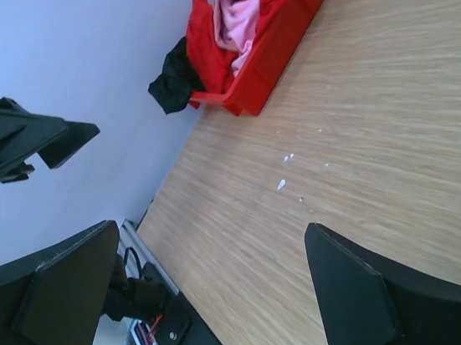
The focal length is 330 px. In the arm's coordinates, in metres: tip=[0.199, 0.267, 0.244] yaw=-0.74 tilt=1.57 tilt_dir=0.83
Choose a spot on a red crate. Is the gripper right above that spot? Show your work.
Red crate: at (258, 78)
Going straight down, the gripper lands at: (416, 333)
Error right in the image ≈ -0.074 m
Error up in the image ≈ 0.404 m
Image right, in the arm's axes = (cos(yaw), sin(yaw)) = (cos(-0.74), sin(-0.74)) = (0.738, -0.674)
Image up, in the arm's axes = (-sin(yaw), cos(yaw)) = (0.674, 0.738)
Move = error right × image right + error up × image up = -0.074 × (0.738, -0.674) + 0.404 × (0.674, 0.738) = (0.218, 0.348) m
Goal = tip + move = (0.199, 0.267) + (0.218, 0.348) = (0.417, 0.615) m
Length of the move = √(0.218² + 0.348²) = 0.411 m
Lined up (within 0.02 m)? 0.411 ≥ 0.02, so no
